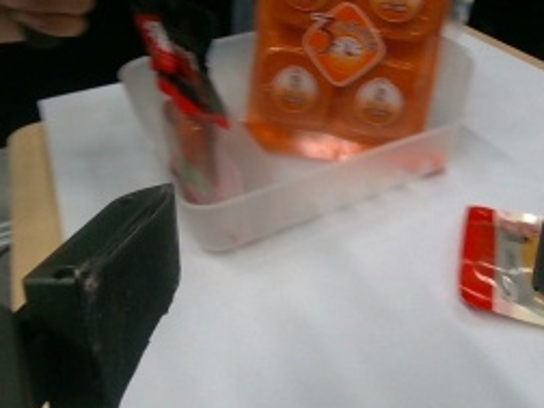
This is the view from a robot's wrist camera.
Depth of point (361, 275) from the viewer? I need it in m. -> 0.301 meters
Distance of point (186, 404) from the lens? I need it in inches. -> 9.8 inches
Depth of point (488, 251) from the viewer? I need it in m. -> 0.282 meters
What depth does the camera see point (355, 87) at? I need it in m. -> 0.363 meters
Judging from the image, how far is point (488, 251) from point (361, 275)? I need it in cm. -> 8.1 centimeters
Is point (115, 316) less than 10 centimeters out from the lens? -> Yes
